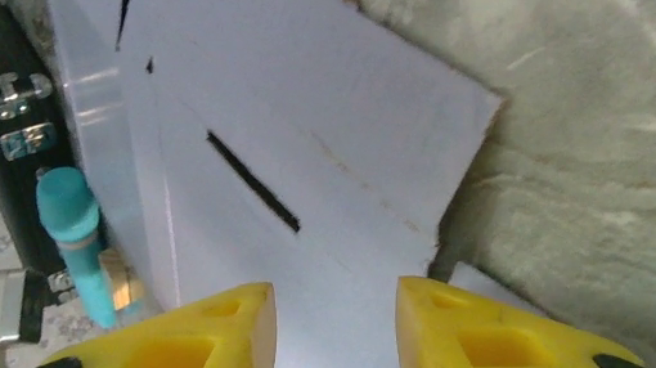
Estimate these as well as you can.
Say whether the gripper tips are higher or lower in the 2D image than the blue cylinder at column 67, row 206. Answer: lower
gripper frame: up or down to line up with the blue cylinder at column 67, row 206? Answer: down
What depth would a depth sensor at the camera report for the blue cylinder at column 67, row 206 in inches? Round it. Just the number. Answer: 17
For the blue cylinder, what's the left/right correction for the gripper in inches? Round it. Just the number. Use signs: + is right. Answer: -9
